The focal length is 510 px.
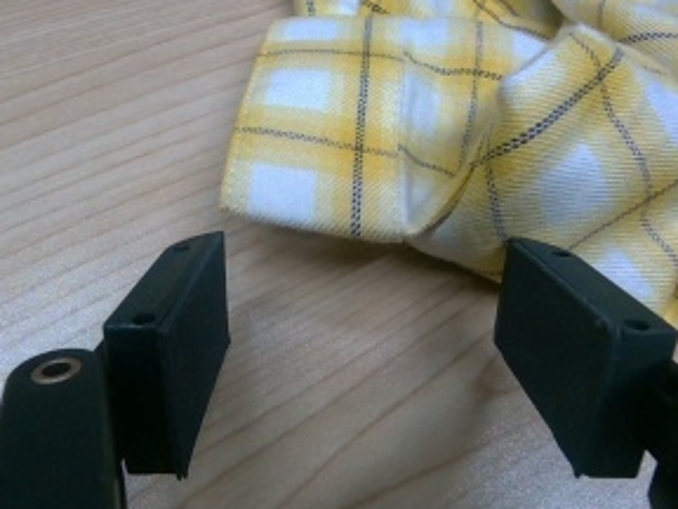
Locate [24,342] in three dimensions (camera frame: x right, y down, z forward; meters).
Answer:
(-0.064, 0.018, 0.101)

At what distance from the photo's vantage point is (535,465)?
10.0 centimetres

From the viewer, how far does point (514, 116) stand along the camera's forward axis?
0.306 ft

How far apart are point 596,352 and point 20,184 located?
0.411 ft

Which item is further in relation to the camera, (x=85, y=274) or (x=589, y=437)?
(x=85, y=274)

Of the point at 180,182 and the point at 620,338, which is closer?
the point at 620,338

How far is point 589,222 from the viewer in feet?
0.340

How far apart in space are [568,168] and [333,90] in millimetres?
53

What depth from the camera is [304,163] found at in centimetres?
10.8

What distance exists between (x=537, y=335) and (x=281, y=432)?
50 millimetres

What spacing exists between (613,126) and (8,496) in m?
0.108

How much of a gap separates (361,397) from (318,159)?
0.163 feet

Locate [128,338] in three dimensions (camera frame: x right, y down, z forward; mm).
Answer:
(-27, 11, 63)

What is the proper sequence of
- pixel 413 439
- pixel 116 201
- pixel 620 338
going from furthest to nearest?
pixel 116 201
pixel 413 439
pixel 620 338

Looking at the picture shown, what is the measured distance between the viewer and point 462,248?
107mm

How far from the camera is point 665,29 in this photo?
128 millimetres

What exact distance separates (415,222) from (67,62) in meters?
0.110

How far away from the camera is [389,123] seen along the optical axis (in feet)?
0.377

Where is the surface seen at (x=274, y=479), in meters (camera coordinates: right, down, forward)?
(-0.012, 0.042, 0.093)

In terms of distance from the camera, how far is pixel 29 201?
117 millimetres

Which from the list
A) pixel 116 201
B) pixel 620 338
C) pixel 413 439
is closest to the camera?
pixel 620 338

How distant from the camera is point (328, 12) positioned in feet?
0.485

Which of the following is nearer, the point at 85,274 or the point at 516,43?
the point at 85,274
